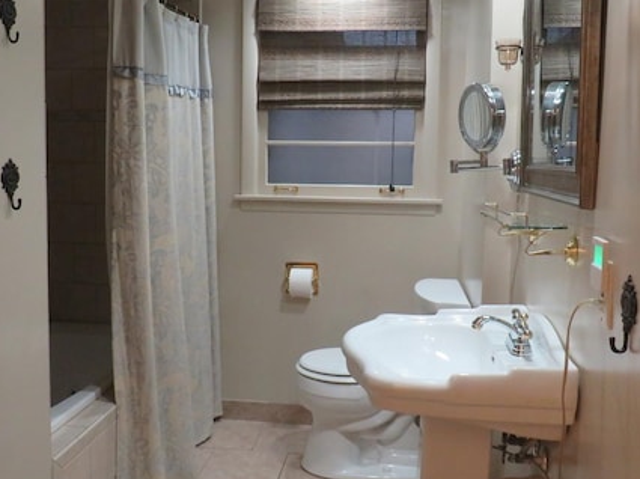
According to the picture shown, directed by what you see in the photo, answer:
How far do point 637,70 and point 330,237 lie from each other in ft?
7.56

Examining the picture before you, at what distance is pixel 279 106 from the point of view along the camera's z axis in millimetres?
3351

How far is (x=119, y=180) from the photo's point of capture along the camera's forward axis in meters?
2.43

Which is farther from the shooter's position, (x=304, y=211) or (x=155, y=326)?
(x=304, y=211)

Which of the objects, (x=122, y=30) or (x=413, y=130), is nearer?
(x=122, y=30)

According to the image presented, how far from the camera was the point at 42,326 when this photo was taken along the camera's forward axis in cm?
188

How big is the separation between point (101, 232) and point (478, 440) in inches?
100

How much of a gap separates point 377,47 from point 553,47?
165 centimetres

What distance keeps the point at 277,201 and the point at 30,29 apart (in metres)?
1.76

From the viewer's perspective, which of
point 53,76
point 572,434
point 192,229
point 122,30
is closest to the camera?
point 572,434

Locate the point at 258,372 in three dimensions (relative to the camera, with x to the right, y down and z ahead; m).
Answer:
(-0.32, 0.69, 3.51)

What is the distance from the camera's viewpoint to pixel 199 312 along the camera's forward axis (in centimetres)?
304

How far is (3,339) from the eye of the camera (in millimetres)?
1686

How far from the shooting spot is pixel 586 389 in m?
1.43

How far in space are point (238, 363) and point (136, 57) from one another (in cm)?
172

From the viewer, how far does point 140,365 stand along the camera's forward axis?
2505mm

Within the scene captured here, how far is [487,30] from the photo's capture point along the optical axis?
250 cm

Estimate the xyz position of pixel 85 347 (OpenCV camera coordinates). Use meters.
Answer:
(-1.22, 0.56, 3.50)

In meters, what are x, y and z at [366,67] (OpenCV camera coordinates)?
(0.23, -0.84, 3.29)

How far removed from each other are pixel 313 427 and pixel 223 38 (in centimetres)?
192

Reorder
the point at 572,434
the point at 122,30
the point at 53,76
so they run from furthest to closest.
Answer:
the point at 53,76
the point at 122,30
the point at 572,434

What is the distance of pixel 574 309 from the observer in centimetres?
147
